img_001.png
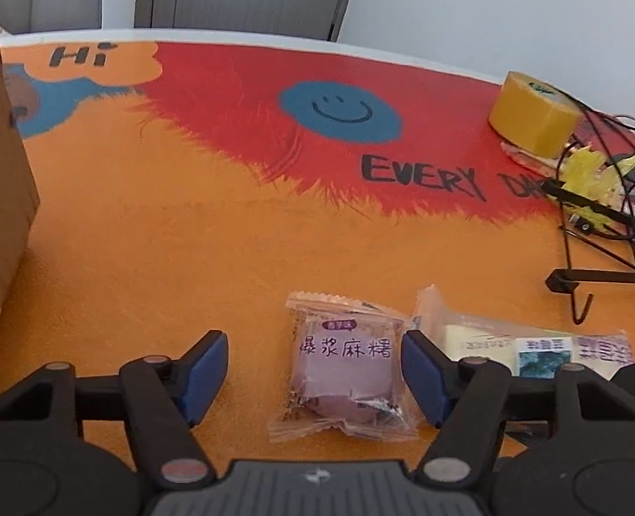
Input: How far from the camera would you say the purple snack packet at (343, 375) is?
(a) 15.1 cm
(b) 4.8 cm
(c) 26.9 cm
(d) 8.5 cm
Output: (a)
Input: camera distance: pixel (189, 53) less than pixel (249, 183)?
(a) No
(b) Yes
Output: (a)
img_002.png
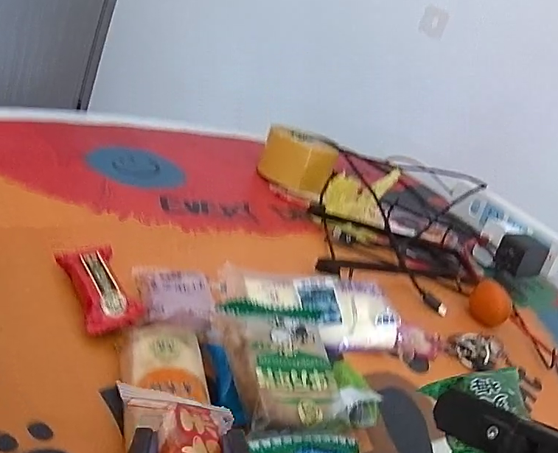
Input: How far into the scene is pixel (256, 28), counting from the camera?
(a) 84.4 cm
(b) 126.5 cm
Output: (b)
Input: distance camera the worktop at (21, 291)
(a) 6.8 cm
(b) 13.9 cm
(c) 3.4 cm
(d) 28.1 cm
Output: (d)
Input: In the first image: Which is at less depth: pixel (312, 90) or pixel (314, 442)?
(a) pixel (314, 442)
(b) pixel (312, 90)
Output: (a)
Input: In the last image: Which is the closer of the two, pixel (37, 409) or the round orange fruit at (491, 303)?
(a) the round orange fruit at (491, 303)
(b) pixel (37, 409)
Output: (b)
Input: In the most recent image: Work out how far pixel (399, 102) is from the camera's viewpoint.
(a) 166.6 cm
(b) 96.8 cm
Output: (b)
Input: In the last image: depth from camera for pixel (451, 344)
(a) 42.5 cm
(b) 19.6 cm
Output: (a)
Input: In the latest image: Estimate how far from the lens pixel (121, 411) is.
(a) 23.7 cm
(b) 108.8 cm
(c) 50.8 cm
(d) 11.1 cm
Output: (a)
